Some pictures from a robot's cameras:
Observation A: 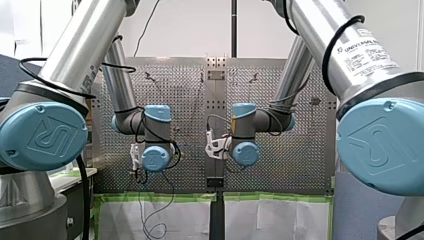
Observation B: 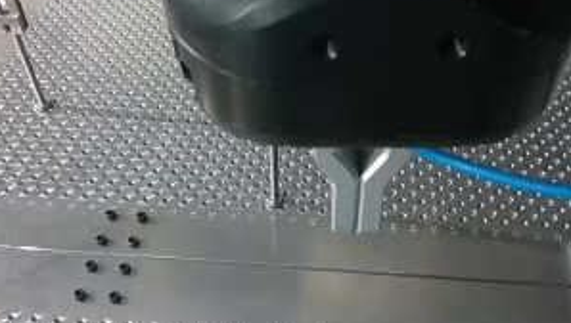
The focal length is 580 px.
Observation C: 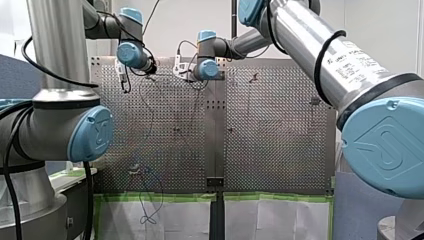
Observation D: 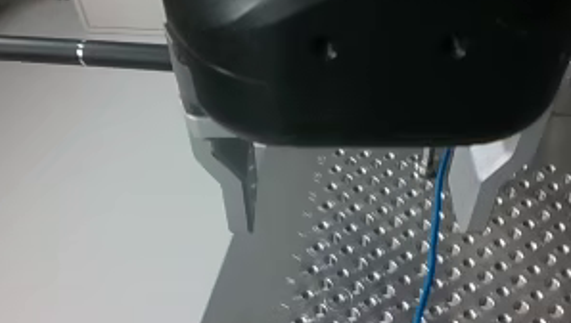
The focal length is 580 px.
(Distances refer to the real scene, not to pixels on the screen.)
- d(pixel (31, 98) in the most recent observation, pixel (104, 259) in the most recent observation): 73.0 centimetres
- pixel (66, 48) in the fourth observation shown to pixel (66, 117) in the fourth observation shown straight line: 115.1 centimetres
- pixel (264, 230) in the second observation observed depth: 56.8 centimetres
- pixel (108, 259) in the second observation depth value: 54.5 centimetres
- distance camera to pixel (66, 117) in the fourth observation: 176.2 centimetres
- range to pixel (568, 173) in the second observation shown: 61.8 centimetres
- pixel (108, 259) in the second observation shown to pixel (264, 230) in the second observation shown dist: 14.8 centimetres
